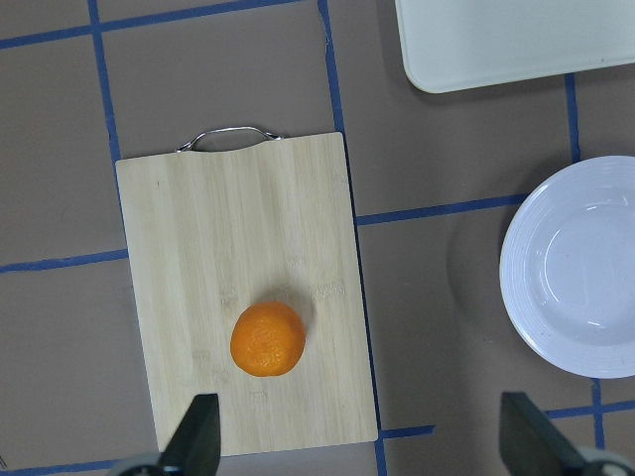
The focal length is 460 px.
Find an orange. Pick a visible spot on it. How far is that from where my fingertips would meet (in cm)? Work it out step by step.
Where the fingertips would meet: at (355, 404), depth: about 16.0 cm
Orange: at (269, 340), depth: about 41.9 cm
Forward = object depth - fingertip depth = 41.9 - 16.0 = 25.9 cm
Right of the fingertips: about -5.9 cm
Down from the fingertips: about 3.4 cm
Straight-line distance = sqrt(forward^2 + right^2 + down^2) = sqrt(25.9^2 + (-5.9)^2 + 3.4^2) = 26.8 cm
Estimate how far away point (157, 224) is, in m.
0.49
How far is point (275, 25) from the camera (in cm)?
47.7
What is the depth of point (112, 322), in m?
0.51
